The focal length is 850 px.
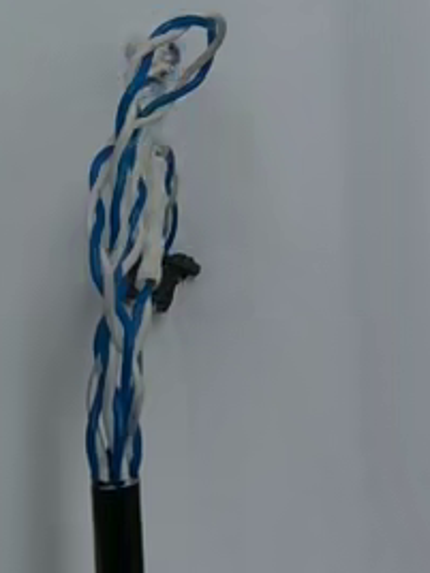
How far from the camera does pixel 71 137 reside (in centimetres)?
14.3

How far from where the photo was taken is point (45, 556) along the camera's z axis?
146 mm

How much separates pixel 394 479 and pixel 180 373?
0.145 ft

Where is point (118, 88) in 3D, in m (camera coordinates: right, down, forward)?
(-0.017, -0.034, 0.144)

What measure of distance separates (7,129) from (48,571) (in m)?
0.077

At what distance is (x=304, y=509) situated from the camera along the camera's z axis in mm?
153

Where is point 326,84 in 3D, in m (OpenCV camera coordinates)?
(0.019, -0.035, 0.150)

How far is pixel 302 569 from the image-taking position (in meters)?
0.154

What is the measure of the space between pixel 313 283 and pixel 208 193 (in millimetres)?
24

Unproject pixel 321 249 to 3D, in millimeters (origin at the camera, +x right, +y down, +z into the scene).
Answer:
(18, -6, 152)

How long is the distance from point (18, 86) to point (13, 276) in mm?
32

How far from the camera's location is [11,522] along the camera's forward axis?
0.473ft

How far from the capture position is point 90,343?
0.145 m

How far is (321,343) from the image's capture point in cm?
15.2

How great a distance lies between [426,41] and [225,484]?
8.6 cm

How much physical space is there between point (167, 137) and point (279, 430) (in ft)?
0.181

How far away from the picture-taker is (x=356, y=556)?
156 mm

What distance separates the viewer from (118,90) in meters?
0.144
